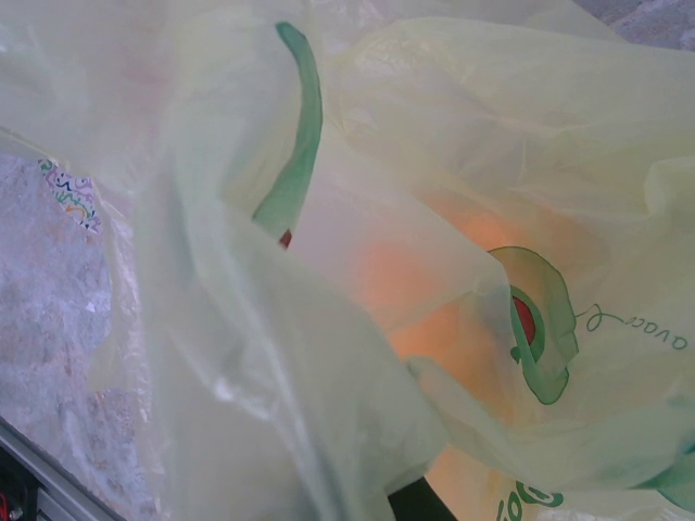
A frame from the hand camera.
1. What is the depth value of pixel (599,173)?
I'd estimate 0.179 m.
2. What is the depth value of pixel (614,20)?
I'd estimate 0.163 m.
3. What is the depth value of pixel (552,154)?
I'd estimate 0.187 m.
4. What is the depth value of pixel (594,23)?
I'd estimate 0.178 m.
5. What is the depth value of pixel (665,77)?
I'd estimate 0.164 m.
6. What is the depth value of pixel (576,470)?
I'd estimate 0.167 m.
